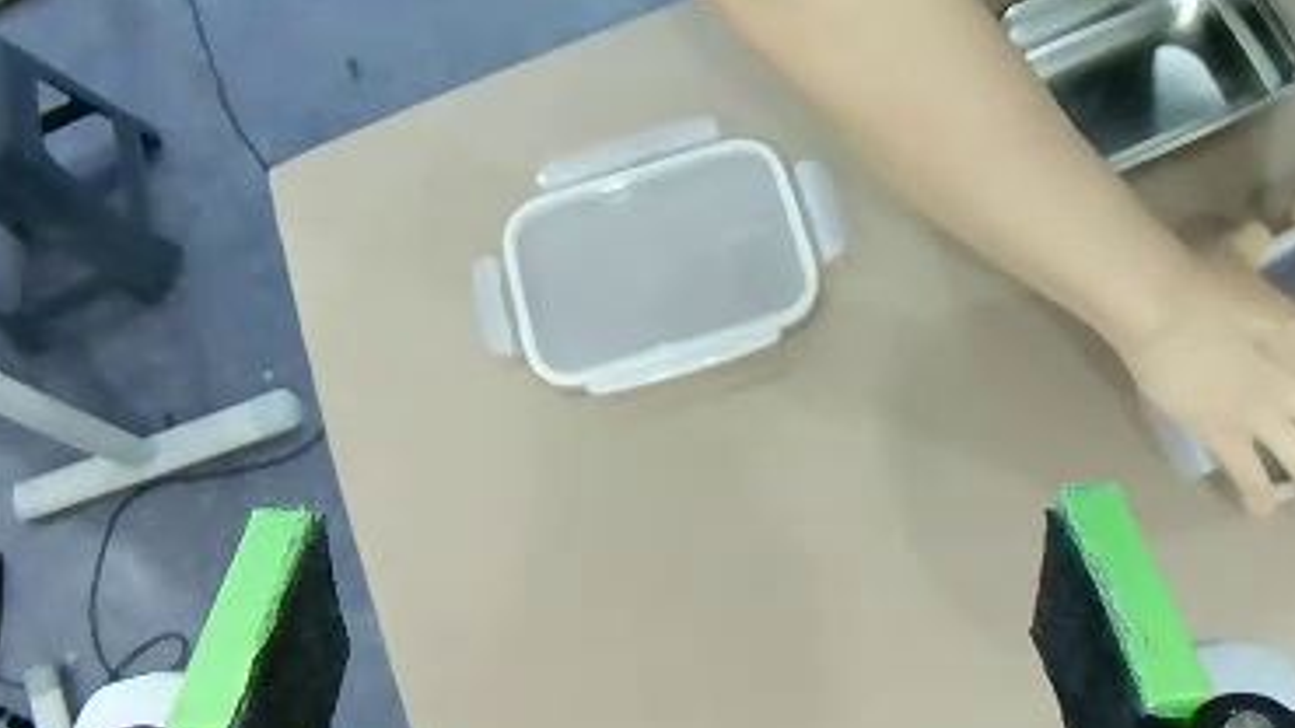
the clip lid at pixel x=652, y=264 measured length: 23.5 cm
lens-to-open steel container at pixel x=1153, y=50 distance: 81.4 cm
